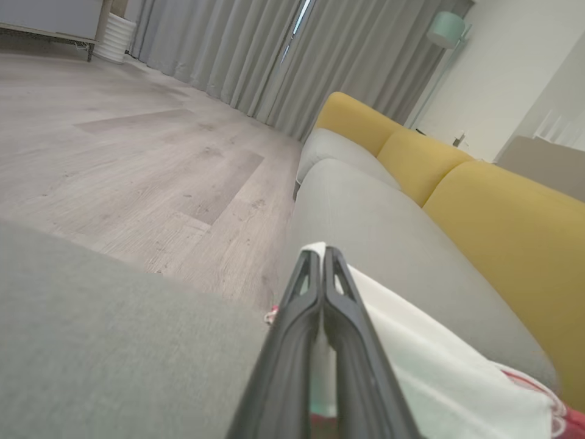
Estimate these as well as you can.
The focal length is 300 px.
The spot at pixel <315, 283> has a depth from the camera of 0.09 m.
Measured from the camera, the spot at pixel <63, 305> is 0.22 m away.
Looking through the camera, the spot at pixel <322, 196> is about 0.92 m away.
Taking depth into account, the spot at pixel <315, 283> and the spot at pixel <63, 305> are 0.22 m apart.
